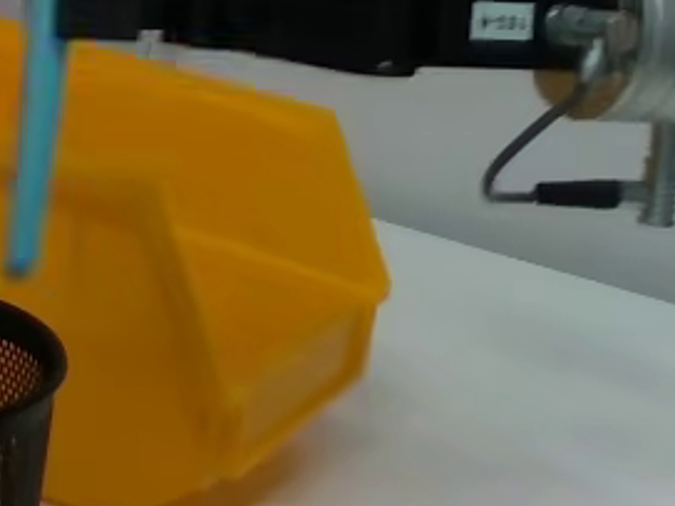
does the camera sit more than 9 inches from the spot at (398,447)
yes
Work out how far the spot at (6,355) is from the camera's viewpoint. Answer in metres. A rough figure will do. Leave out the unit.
0.37
